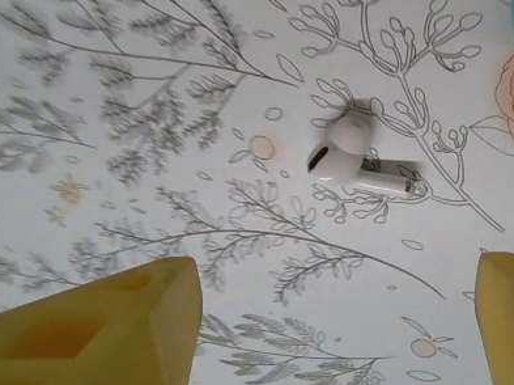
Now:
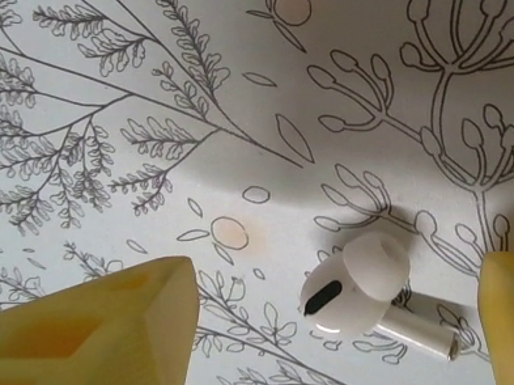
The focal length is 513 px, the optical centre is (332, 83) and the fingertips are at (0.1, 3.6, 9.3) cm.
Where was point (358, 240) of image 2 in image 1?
[336, 123]
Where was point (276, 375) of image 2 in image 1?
[309, 257]
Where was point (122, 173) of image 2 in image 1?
[190, 121]
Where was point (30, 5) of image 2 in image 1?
[128, 21]
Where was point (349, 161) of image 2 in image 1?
[324, 75]
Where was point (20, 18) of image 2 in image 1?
[122, 31]
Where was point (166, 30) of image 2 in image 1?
[207, 17]
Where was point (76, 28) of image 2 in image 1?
[155, 28]
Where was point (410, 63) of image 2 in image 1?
[343, 3]
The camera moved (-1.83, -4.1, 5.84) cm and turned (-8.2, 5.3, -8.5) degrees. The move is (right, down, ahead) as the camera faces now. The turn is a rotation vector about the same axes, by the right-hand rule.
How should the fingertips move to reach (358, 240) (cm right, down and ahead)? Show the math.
In image 1: (336, 123)
Lens distortion: small
With the camera's turn undone = (336, 123) rotated by (8.2, -5.3, 8.5) degrees = (288, 46)
Shift in y = 46 - 240 = -194 px
Pixels from centre = 46 - 83 = -37 px
Depth = (focal length * move down - pixels from centre * move ahead) / shift = (513 * (-4.1) - (-37) * 5.84) / (-194) = (-2103.3 - (-216.08)) / (-194) = -1887.22 / (-194) = 9.7 cm
Right of the camera = (x - centre x) * depth / focal length = (358 - 332) * 9.7 / 513 = 0.5 cm
Down from the camera = (y - centre y) * depth / focal length = (240 - 83) * 9.7 / 513 = 3.0 cm
From the fingertips = (right, down, depth) - fingertips = (0.5, 3.0, 9.7) - (0.1, 3.6, 9.3) = (0.4, -0.6, 0.4) cm
Would the fingertips close on that exact spot? maybe
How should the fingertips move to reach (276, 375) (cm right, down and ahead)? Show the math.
In image 1: (309, 257)
Lens distortion: small
With the camera's turn undone = (309, 257) rotated by (8.2, -5.3, 8.5) degrees = (243, 171)
Shift in y = 171 - 375 = -204 px
Pixels from centre = 171 - 83 = 88 px
Depth = (focal length * move down - pixels from centre * move ahead) / shift = (513 * (-4.1) - 88 * 5.84) / (-204) = (-2103.3 - 513.92) / (-204) = -2617.22 / (-204) = 12.8 cm
Right of the camera = (x - centre x) * depth / focal length = (276 - 332) * 12.8 / 513 = -1.4 cm
Down from the camera = (y - centre y) * depth / focal length = (375 - 83) * 12.8 / 513 = 7.3 cm
From the fingertips = (right, down, depth) - fingertips = (-1.4, 7.3, 12.8) - (0.1, 3.6, 9.3) = (-1.5, 3.7, 3.5) cm
Would the fingertips close on that exact spot? no
